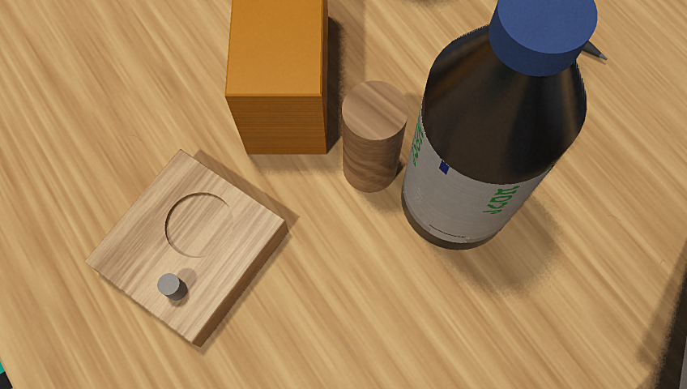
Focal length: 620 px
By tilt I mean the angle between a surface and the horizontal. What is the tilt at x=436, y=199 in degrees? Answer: 90
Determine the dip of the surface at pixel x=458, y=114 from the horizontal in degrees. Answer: 63
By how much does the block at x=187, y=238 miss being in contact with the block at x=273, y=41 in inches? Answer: 0.9
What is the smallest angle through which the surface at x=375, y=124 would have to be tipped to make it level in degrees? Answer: 0
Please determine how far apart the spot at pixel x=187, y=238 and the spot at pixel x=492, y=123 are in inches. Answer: 7.0
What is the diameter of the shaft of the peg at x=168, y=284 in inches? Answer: 0.4
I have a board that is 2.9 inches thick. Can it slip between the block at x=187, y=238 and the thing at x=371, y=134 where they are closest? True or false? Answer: false
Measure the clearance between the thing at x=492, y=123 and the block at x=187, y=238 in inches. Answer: 2.5
